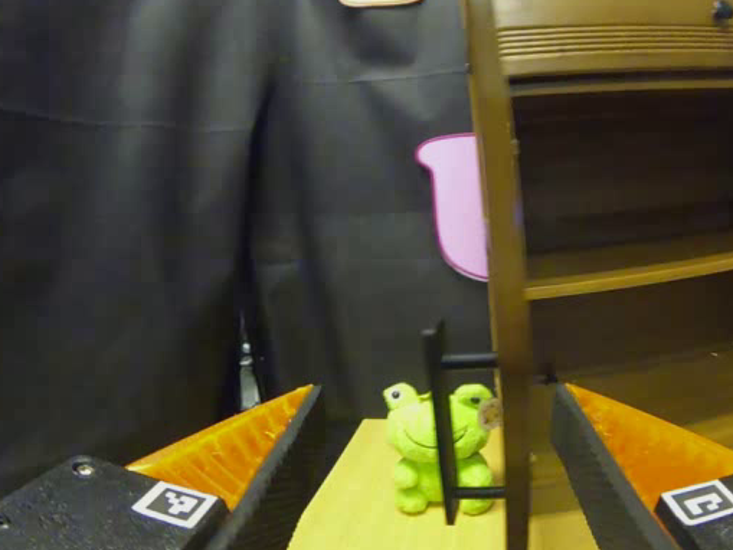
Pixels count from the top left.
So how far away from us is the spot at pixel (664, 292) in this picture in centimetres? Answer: Roughly 68.7 centimetres
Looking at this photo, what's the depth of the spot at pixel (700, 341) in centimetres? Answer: Roughly 68.8 centimetres
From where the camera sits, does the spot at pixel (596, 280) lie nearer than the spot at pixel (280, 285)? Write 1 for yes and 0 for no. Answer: 1
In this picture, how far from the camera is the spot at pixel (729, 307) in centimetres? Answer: Roughly 66.1 centimetres
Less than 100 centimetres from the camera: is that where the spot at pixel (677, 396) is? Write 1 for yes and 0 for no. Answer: 1
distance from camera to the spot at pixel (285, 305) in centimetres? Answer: Roughly 75.2 centimetres
